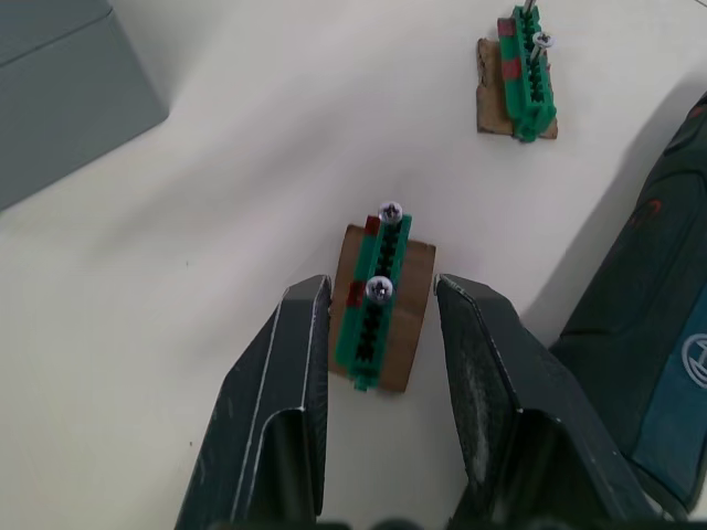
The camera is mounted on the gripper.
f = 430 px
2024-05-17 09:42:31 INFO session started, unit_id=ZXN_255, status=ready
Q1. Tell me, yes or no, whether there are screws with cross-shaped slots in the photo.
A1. Yes, there are.

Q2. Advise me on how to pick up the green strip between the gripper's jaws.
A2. Close the jaws gently on the sides of its brown base, keeping clear of the raised screws.

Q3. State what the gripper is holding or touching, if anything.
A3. Nothing firmly held; the jaws are open

Q4. Estimate how far from the lens the surface at (494, 269) is. (in centimeters) Reply in plain English.
A4. Relative to the camera, the surface at (494, 269) sits at a depth of 12.9 cm.

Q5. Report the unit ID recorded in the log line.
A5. The unit ID in the log line is ZXN_255.

